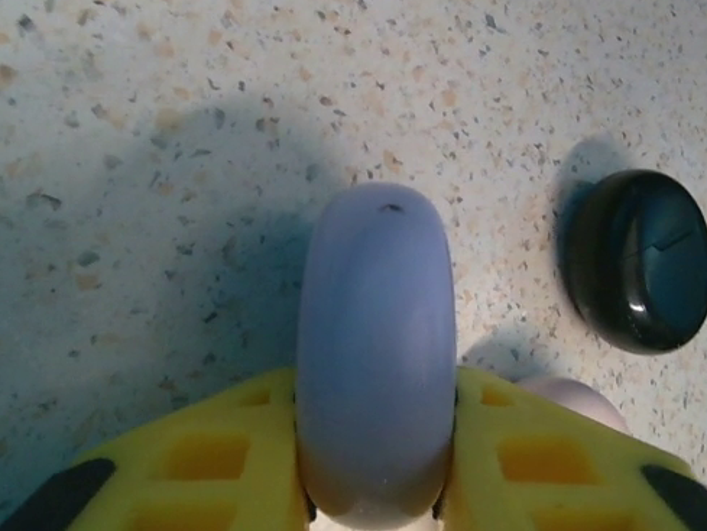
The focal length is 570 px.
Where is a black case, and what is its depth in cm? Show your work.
Pixel: (639, 261)
Opposite edges: (636, 171), (636, 352)
Span in the image = 352 - 171 = 181 px
Actual span ~ 4.6 cm
Depth = focal length * actual span / span in the image = 570 * 4.6 / 181 = 14.5 cm
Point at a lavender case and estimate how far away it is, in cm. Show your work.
Pixel: (375, 340)
Opposite edges: (296, 354), (455, 358)
Span in the image = sqrt((455 - 296)**2 + (358 - 354)**2) = 159 px
Actual span ~ 1.9 cm
Depth = focal length * actual span / span in the image = 570 * 1.9 / 159 = 6.8 cm
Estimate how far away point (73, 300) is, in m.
0.08
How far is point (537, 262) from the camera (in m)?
0.14
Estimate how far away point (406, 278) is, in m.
0.07
